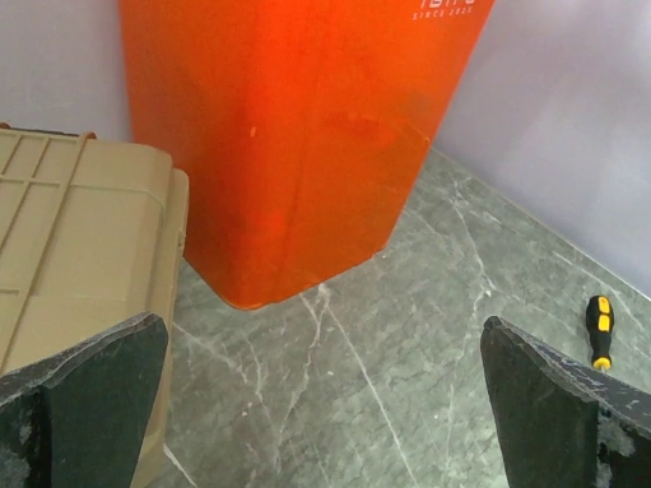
Input: How far from the camera would you say the spot at x=314, y=417 is (inches)? Just the number.
Output: 19.3
Input: Camera-to-spot at x=443, y=438 range (inches)? Just the number.
Output: 19.6
Input: In three-dimensional space, how far apart are the spot at x=403, y=98 and the spot at x=443, y=438 (inches)? Just the number.
Output: 12.2
Input: Can you tell if the spot at x=403, y=98 is closer to the camera than the spot at x=480, y=57?
Output: Yes
Input: Camera-to-spot at x=330, y=115 range (inches)? Just the number.
Output: 17.1
